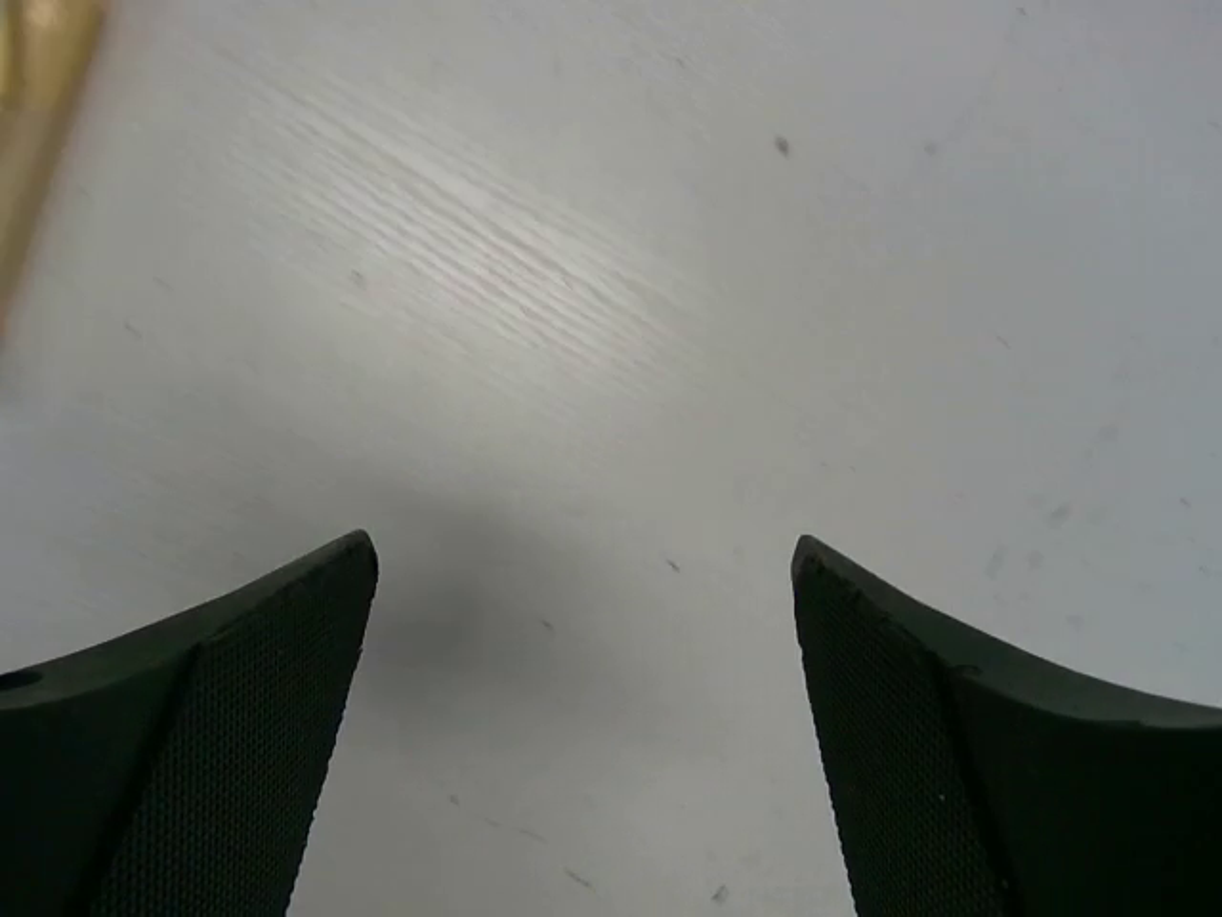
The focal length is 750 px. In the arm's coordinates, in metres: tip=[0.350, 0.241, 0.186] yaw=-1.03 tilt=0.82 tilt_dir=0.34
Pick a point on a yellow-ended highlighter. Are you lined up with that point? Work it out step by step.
Yellow-ended highlighter: at (48, 37)
Going straight down, the gripper lands at: (512, 474)
Error right in the picture ~ -0.161 m
Error up in the picture ~ 0.156 m
Picture right, in the arm's axes = (cos(yaw), sin(yaw)) = (cos(-1.03), sin(-1.03)) = (0.515, -0.857)
Picture up, in the arm's axes = (-sin(yaw), cos(yaw)) = (0.857, 0.515)
Move = error right * picture right + error up * picture up = -0.161 * (0.515, -0.857) + 0.156 * (0.857, 0.515) = (0.051, 0.218) m
New position = tip + move = (0.350, 0.241) + (0.051, 0.218) = (0.401, 0.459) m
Length of the move = sqrt(0.051**2 + 0.218**2) = 0.224 m
Lined up (within 0.02 m)? 0.224 >= 0.02, so no
